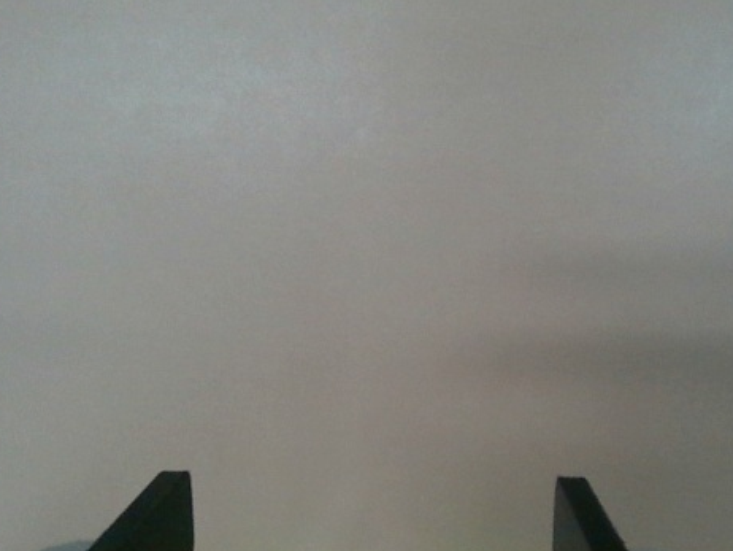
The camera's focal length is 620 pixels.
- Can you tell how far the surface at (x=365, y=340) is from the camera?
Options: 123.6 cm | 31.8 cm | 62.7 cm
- 62.7 cm
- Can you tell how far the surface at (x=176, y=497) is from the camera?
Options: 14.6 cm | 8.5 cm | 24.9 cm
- 14.6 cm
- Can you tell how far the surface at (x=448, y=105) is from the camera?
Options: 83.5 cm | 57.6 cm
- 57.6 cm
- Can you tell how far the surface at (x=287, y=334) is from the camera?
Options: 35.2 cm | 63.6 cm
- 63.6 cm
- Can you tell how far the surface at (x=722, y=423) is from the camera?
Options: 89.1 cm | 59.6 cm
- 59.6 cm
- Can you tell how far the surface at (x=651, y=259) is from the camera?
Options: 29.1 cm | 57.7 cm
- 57.7 cm
